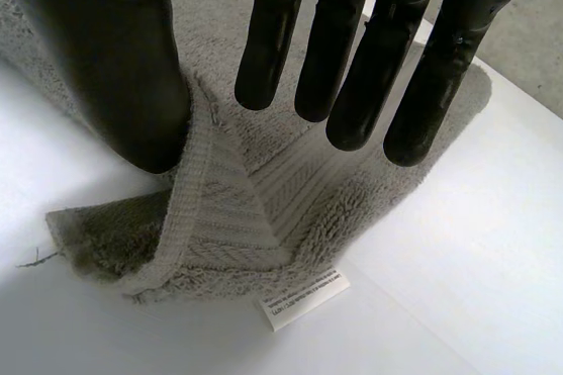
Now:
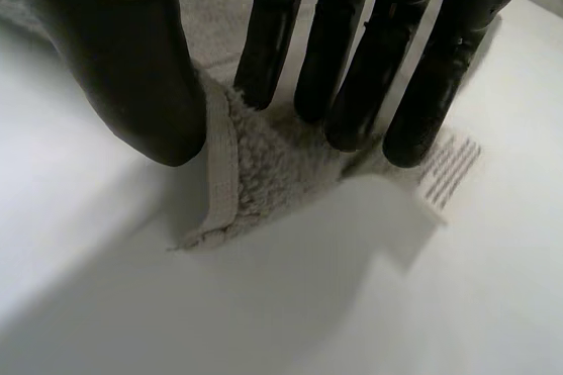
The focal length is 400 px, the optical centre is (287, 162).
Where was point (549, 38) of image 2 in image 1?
[526, 119]
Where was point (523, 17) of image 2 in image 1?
[504, 97]
